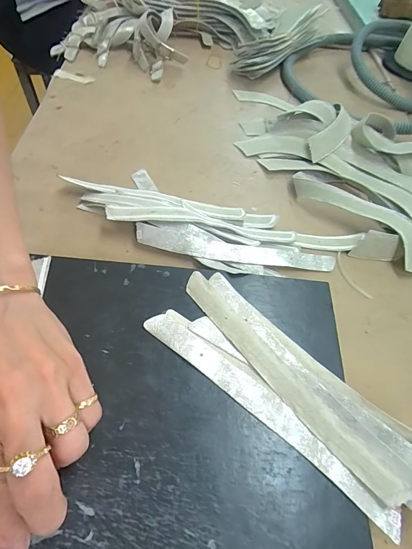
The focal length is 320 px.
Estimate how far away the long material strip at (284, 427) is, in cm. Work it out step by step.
Edges: (158, 314), (401, 524)
Physical span ≈ 21.2 cm
Apparent span = √((401 - 158)² + (524 - 314)²) = 321 px
Depth = focal length · physical span / apparent span = 320 · 21.2 / 321 = 21.1 cm
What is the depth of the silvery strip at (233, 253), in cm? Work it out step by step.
Edges: (135, 227), (330, 272)
Physical span ≈ 19.0 cm
Apparent span = √((330 - 135)² + (272 - 227)²) = 200 px
Depth = focal length · physical span / apparent span = 320 · 19.0 / 200 = 30.4 cm
